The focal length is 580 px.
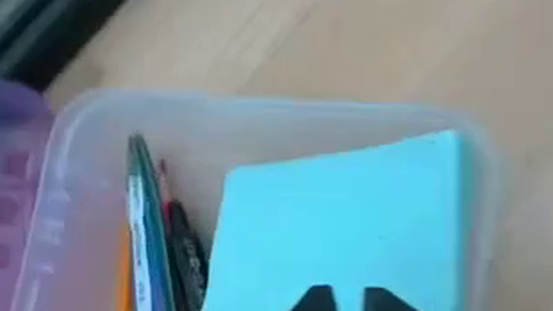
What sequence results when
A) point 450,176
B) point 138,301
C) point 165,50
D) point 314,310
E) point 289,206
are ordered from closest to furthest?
point 314,310 → point 450,176 → point 289,206 → point 138,301 → point 165,50

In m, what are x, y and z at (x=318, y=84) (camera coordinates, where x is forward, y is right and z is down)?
(0.199, 0.014, -0.023)

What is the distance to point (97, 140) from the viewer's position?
18.1 cm

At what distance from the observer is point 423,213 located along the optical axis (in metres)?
0.14

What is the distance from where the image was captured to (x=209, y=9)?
22.2cm

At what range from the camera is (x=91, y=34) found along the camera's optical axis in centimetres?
23.4

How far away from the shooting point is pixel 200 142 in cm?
20.3

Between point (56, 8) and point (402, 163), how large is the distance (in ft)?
0.48

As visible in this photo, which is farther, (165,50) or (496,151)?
(165,50)

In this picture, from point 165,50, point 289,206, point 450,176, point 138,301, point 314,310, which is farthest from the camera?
point 165,50

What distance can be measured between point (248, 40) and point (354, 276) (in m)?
0.10

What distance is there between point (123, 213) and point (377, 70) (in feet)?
0.31

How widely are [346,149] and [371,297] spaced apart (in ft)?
0.31

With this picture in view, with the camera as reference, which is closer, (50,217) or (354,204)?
(354,204)

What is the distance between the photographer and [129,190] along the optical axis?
0.19 metres

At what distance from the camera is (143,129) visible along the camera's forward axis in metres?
0.18

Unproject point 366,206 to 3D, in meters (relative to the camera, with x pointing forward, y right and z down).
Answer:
(0.148, 0.023, 0.013)

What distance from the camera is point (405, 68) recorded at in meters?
0.19

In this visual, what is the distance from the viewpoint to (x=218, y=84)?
212 mm

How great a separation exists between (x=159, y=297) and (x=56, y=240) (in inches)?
1.42

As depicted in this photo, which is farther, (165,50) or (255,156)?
(165,50)

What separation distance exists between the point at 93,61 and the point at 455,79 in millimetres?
138

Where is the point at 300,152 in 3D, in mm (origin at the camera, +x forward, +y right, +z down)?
(193, 8, -1)
